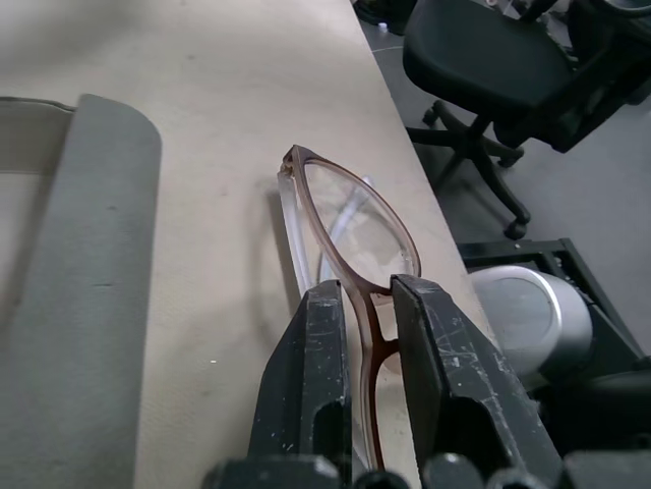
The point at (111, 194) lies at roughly 0.09 m from the camera.
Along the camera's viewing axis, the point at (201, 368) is 0.10 m out.
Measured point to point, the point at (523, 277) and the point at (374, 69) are 0.18 m apart.
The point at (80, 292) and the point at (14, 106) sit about 0.06 m from each other.
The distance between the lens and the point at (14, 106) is 0.10 m.
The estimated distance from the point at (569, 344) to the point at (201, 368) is 0.26 m.
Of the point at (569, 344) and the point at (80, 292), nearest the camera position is the point at (80, 292).
